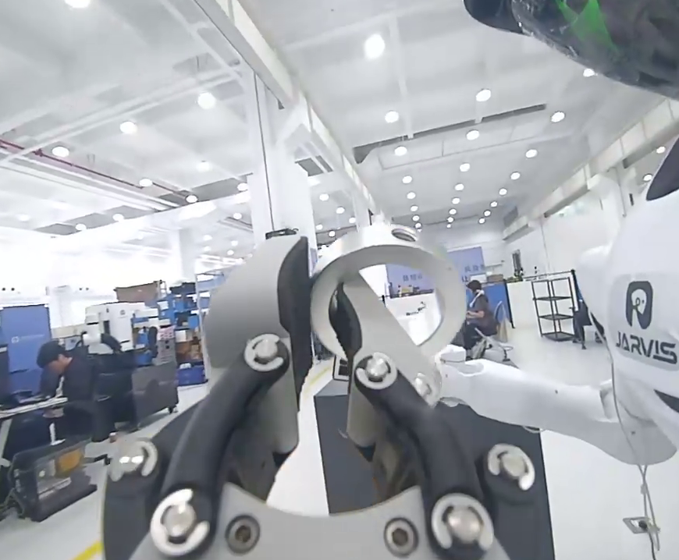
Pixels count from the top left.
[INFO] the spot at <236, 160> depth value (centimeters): 629.0
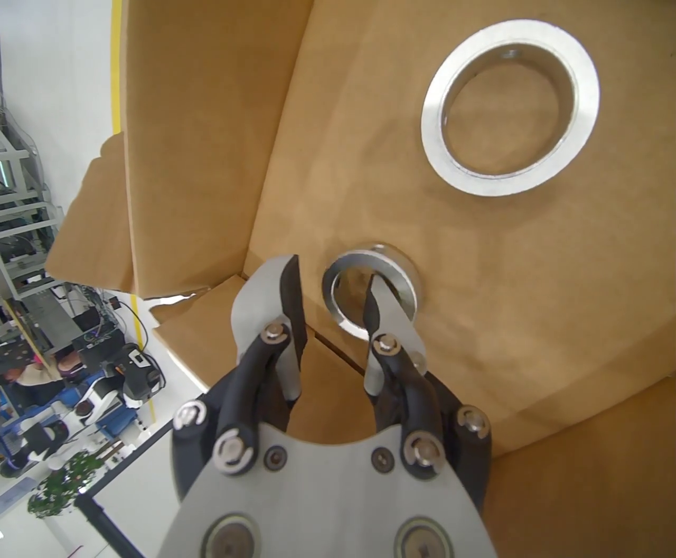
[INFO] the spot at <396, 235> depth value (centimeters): 11.7
